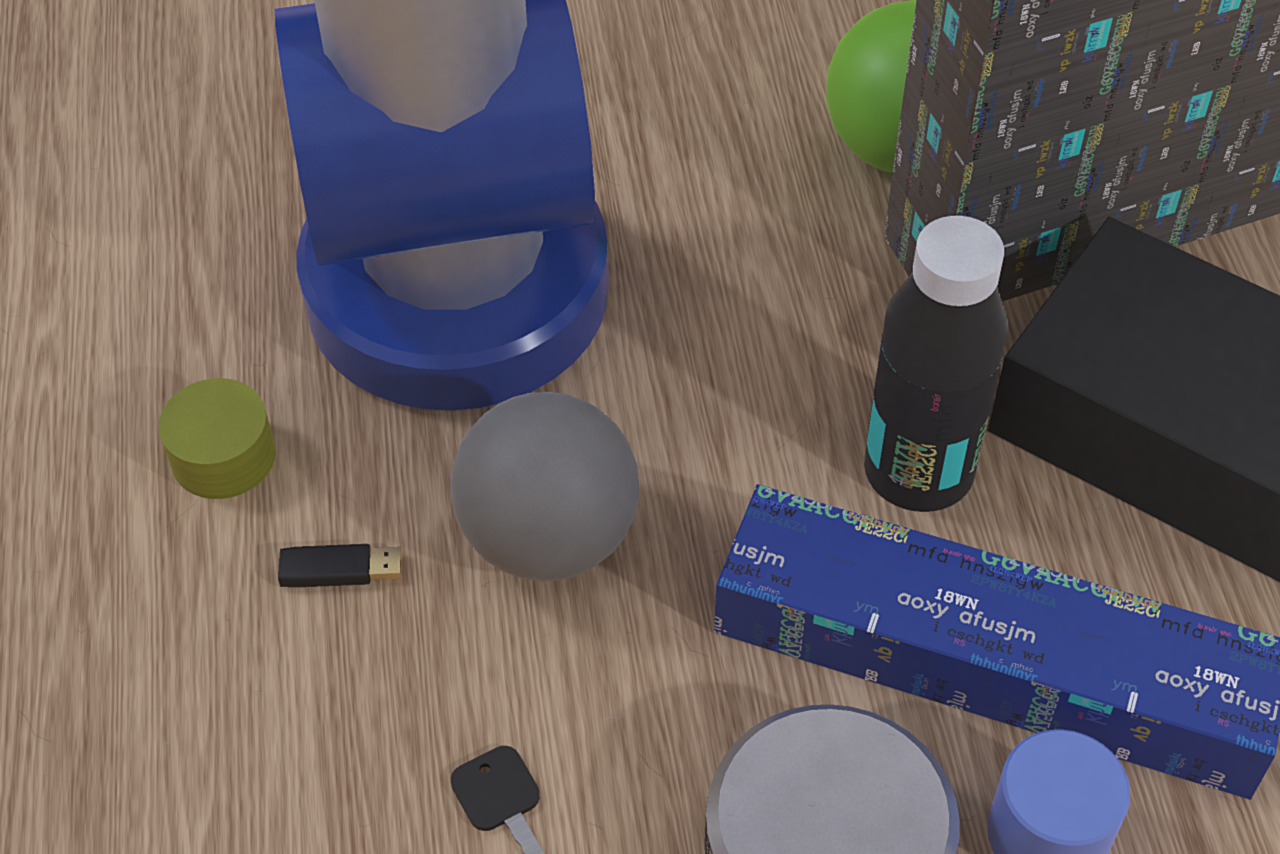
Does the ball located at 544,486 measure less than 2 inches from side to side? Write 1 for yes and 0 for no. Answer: 0
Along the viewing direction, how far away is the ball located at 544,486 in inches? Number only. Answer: 27.4
